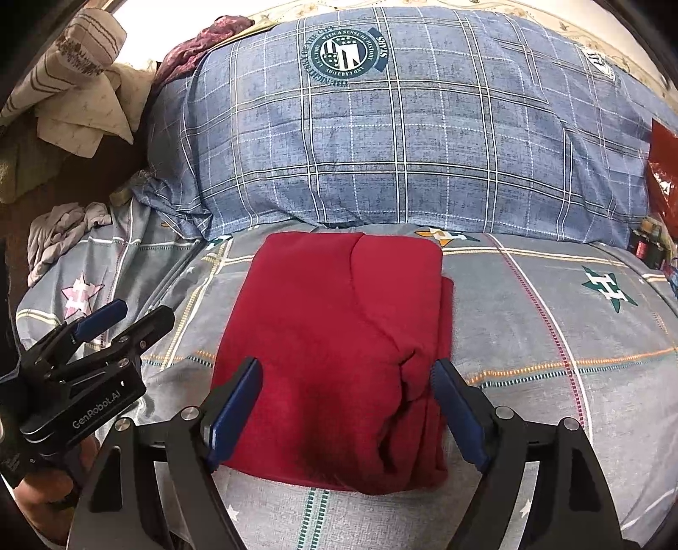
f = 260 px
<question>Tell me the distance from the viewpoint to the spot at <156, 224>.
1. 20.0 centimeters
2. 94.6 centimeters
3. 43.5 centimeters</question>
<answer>3</answer>
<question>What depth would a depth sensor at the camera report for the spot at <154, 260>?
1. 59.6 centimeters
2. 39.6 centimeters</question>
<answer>2</answer>
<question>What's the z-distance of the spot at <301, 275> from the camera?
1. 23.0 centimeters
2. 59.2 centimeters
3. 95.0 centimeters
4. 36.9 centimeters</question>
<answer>1</answer>
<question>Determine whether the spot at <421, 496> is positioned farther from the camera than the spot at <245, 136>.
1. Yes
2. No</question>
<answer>2</answer>
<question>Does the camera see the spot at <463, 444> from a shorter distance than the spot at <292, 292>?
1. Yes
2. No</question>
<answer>1</answer>
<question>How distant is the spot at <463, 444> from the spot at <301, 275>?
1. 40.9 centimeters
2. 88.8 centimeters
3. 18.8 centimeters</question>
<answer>3</answer>
